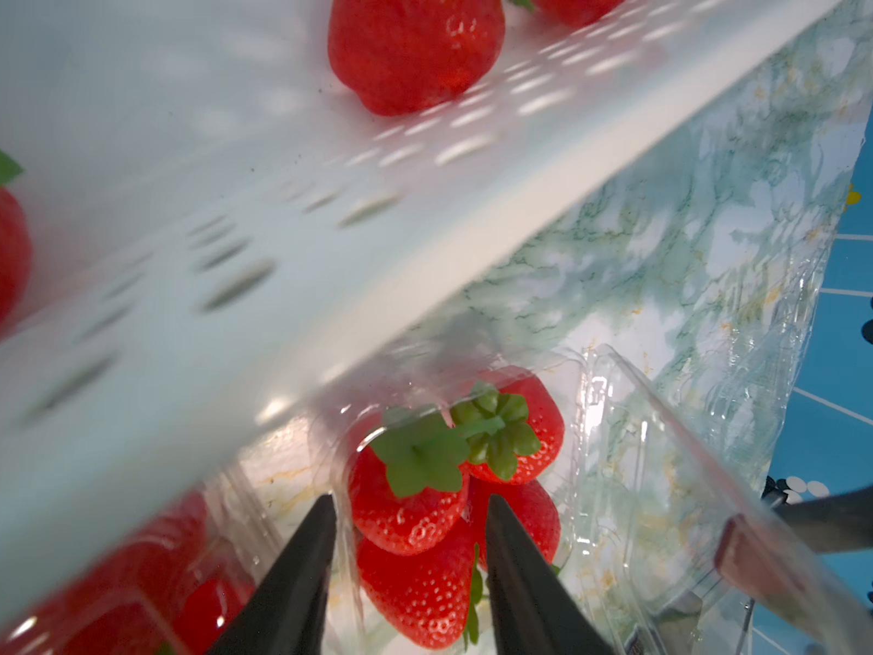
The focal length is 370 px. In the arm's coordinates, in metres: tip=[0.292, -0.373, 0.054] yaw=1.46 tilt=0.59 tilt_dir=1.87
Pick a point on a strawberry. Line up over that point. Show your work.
Strawberry: at (409, 51)
Where the gripper would land: (371, 477)
Gap right in the image ~ 0.006 m
Gap up in the image ~ 0.103 m
Image right, in the arm's axes = (cos(yaw), sin(yaw)) = (cos(1.46), sin(1.46)) = (0.111, 0.994)
Image up, in the arm's axes = (-sin(yaw), cos(yaw)) = (-0.994, 0.111)
Move = gap right * image right + gap up * image up = 0.006 * (0.111, 0.994) + 0.103 * (-0.994, 0.111) = (-0.102, 0.017) m
Goal = tip + move = (0.292, -0.373) + (-0.102, 0.017) = (0.190, -0.356) m
Distance to move = sqrt((-0.102)**2 + 0.017**2) = 0.103 m
Lined up before moving (within 0.02 m)? 0.103 >= 0.02, so no
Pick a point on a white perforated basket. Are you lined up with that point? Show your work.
White perforated basket: at (256, 178)
Where the gripper would land: (371, 477)
Gap right in the image ~ -0.022 m
Gap up in the image ~ 0.079 m
Image right, in the arm's axes = (cos(yaw), sin(yaw)) = (cos(1.46), sin(1.46)) = (0.111, 0.994)
Image up, in the arm's axes = (-sin(yaw), cos(yaw)) = (-0.994, 0.111)
Move = gap right * image right + gap up * image up = -0.022 * (0.111, 0.994) + 0.079 * (-0.994, 0.111) = (-0.081, -0.013) m
Goal = tip + move = (0.292, -0.373) + (-0.081, -0.013) = (0.211, -0.386) m
Distance to move = sqrt((-0.081)**2 + (-0.013)**2) = 0.082 m
Lined up (within 0.02 m)? 0.082 >= 0.02, so no
